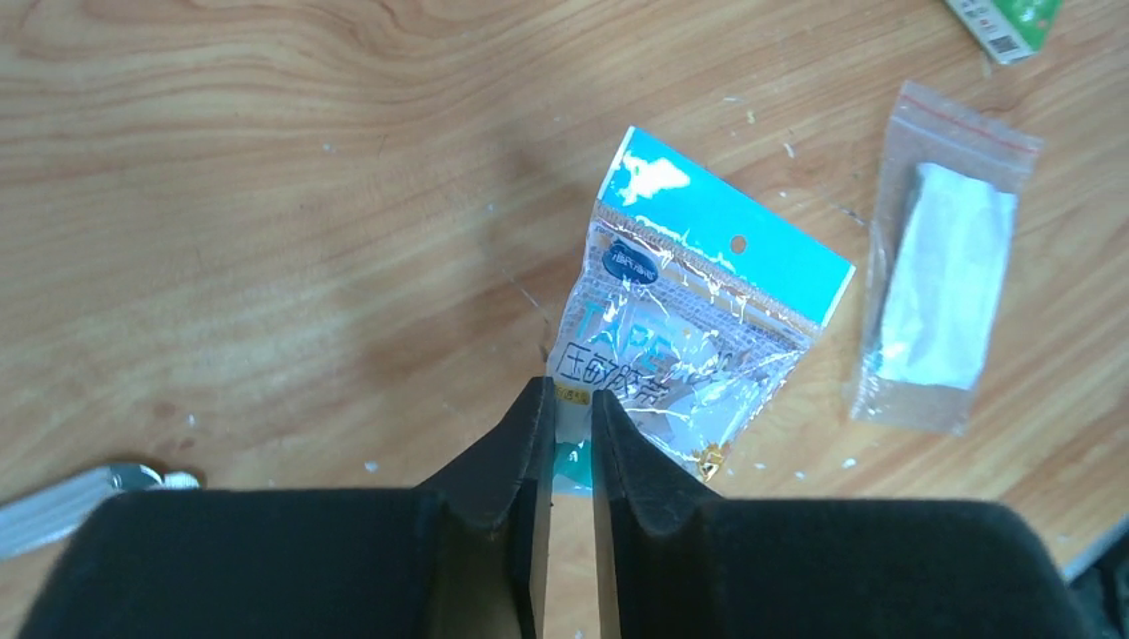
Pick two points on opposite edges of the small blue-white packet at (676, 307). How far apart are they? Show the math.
True span ≈ 8.8 cm
Endpoints: (563, 490), (745, 198)
Apparent span = √((745 - 563)² + (490 - 198)²) = 344 px
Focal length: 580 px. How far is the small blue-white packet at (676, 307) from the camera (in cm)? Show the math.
Depth = focal length · true span / apparent span = 580 · 8.8 / 344 = 14.8 cm
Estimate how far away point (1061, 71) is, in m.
0.253
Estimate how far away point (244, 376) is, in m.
0.163
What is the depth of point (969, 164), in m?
0.237
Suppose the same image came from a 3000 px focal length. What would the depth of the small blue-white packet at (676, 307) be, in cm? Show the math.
Depth = focal length · true span / apparent span = 3000 · 8.8 / 344 = 76.7 cm
